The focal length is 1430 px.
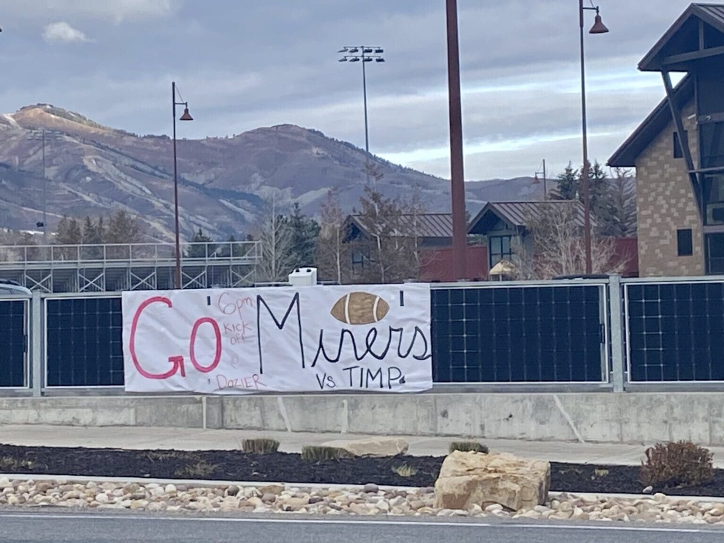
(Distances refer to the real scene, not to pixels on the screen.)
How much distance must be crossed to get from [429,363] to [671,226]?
44.1 metres

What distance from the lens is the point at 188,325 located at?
1791 centimetres

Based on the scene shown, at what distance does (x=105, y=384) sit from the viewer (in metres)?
18.1

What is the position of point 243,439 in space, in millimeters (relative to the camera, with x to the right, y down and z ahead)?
(-1381, 1947, 16644)

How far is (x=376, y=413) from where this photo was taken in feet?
56.8

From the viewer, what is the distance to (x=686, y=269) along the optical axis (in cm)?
5882

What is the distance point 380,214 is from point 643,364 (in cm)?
5344

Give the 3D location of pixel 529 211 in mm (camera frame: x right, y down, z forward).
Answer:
(8673, -3092, 74451)

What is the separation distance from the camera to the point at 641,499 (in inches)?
490

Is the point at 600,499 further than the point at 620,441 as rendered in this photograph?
No

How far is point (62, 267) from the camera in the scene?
7723 centimetres

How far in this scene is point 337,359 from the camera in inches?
690

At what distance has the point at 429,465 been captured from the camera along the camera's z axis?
14355 millimetres

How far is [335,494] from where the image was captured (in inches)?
501

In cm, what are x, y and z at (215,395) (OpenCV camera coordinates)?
(-183, 155, 1787)

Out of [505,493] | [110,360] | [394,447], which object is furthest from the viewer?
[110,360]

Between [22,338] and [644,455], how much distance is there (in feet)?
26.5

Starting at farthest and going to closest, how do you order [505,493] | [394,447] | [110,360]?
[110,360]
[394,447]
[505,493]

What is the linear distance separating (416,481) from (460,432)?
12.3ft

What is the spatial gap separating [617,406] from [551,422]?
2.56 feet

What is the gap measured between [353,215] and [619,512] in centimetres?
6672

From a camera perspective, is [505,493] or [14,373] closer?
[505,493]
